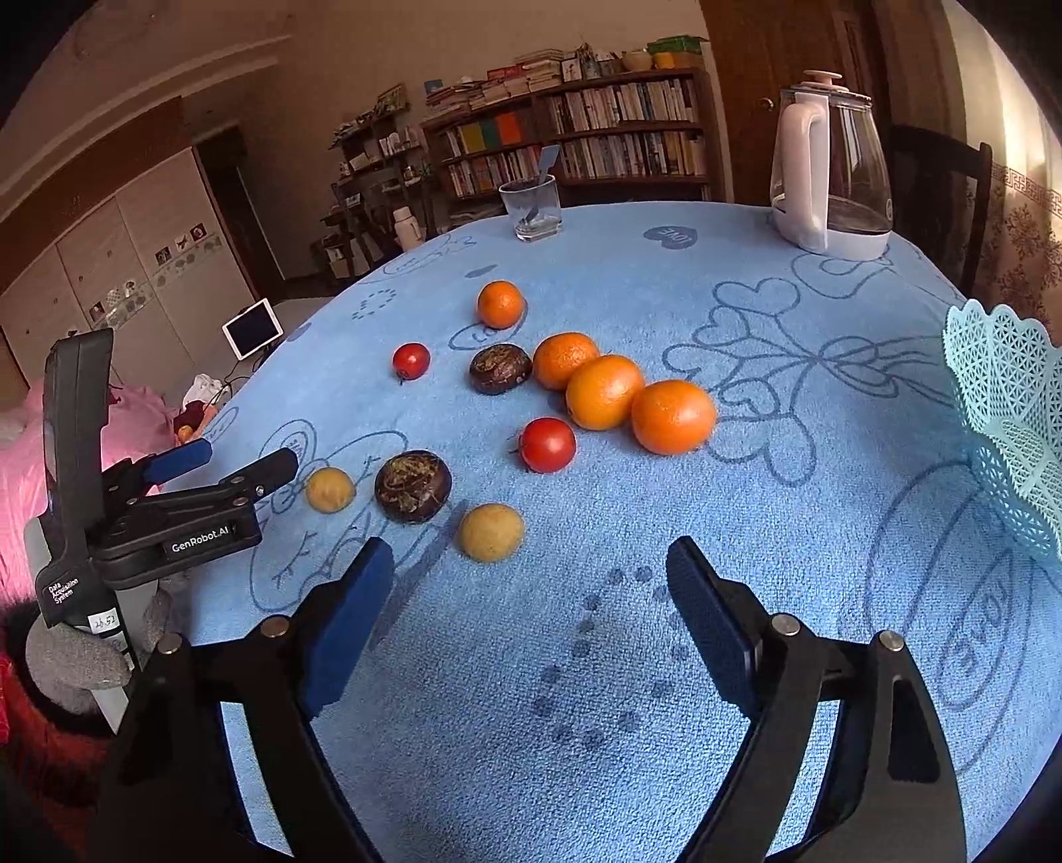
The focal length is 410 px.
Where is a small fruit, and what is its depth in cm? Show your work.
Location: (603, 388)
Edge pixels: (583, 427), (621, 356)
Size in the image = √((621 - 583)² + (427 - 356)²) = 81 px
Physical size ≈ 4.2 cm
Distance = focal length · physical size / size in the image = 410 · 4.2 / 81 = 21.3 cm
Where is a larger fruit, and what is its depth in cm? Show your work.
Location: (562, 352)
Edge pixels: (537, 380), (585, 335)
Size in the image = √((585 - 537)² + (380 - 335)²) = 66 px
Physical size ≈ 3.8 cm
Distance = focal length · physical size / size in the image = 410 · 3.8 / 66 = 23.6 cm
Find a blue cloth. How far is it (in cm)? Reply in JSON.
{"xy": [532, 706], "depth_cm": 12.2}
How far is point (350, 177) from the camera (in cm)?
257.8
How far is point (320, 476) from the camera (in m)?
0.21
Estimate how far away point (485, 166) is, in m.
2.00
